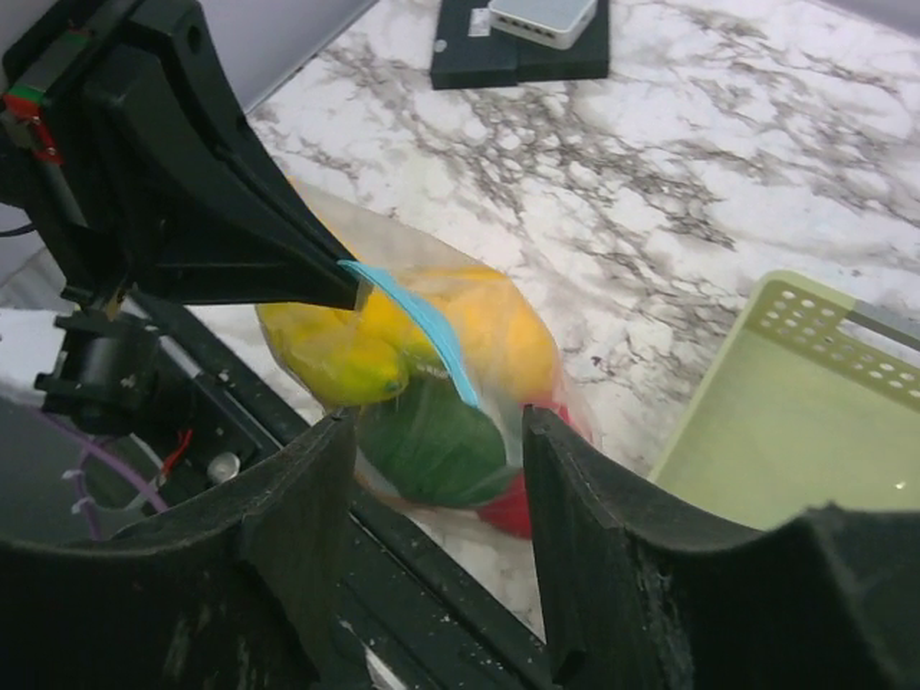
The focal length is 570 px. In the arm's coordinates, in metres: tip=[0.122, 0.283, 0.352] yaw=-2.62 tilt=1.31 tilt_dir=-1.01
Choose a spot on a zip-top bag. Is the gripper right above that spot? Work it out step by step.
Zip-top bag: pixel (377, 360)
Where the gripper would land: (478, 477)
Error right in the picture ≈ -0.039 m
Error up in the picture ≈ 0.045 m
Picture right, in the arm's axes = (cos(yaw), sin(yaw)) = (cos(-2.62), sin(-2.62)) = (-0.867, -0.498)
Picture up, in the arm's axes = (-sin(yaw), cos(yaw)) = (0.498, -0.867)
Move = error right × picture right + error up × picture up = -0.039 × (-0.867, -0.498) + 0.045 × (0.498, -0.867) = (0.056, -0.020) m
Target = tip + move = (0.122, 0.283) + (0.056, -0.020) = (0.178, 0.263) m
Distance to move = √(0.056² + (-0.020)²) = 0.059 m
Lined up (within 0.02 m)? 0.059 ≥ 0.02, so no
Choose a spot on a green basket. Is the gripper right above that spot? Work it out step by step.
Green basket: pixel (805, 417)
Where the gripper would land: (478, 477)
Error right in the picture ≈ 0.233 m
Error up in the picture ≈ 0.094 m
Picture right, in the arm's axes = (cos(yaw), sin(yaw)) = (cos(-2.62), sin(-2.62)) = (-0.867, -0.498)
Picture up, in the arm's axes = (-sin(yaw), cos(yaw)) = (0.498, -0.867)
Move = error right × picture right + error up × picture up = 0.233 × (-0.867, -0.498) + 0.094 × (0.498, -0.867) = (-0.155, -0.198) m
Target = tip + move = (0.122, 0.283) + (-0.155, -0.198) = (-0.033, 0.085) m
Distance to move = √((-0.155)² + (-0.198)²) = 0.251 m
Lined up (within 0.02 m)? 0.251 ≥ 0.02, so no
